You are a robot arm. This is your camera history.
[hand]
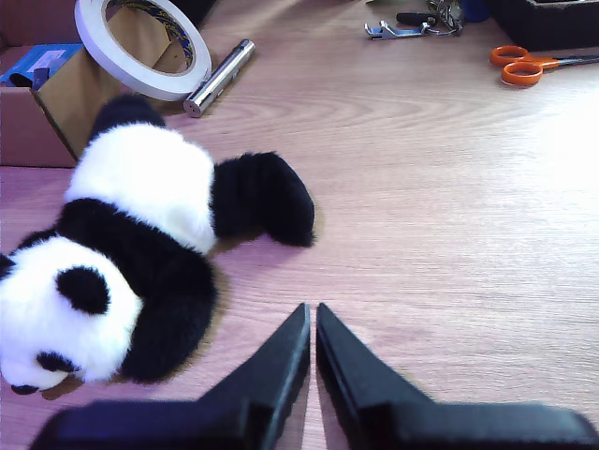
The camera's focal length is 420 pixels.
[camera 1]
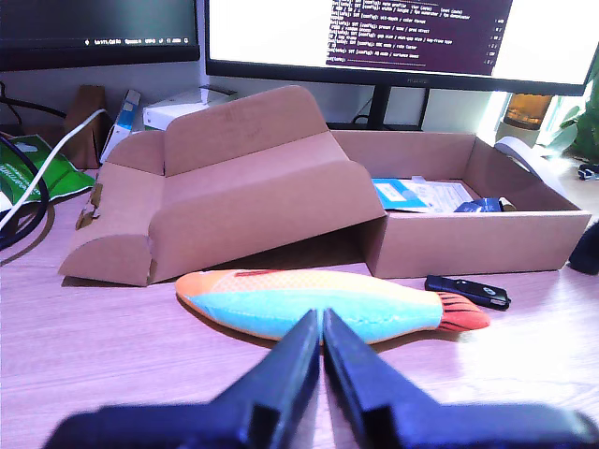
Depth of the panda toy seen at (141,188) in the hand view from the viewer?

Roughly 22.9 centimetres.

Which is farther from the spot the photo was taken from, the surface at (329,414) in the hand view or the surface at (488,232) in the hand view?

The surface at (488,232) in the hand view.

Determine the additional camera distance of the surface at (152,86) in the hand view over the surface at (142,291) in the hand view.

Roughly 13.0 centimetres.

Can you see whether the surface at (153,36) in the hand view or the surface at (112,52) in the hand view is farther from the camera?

The surface at (153,36) in the hand view.

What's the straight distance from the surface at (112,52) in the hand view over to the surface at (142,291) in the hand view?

Roughly 20.9 centimetres.

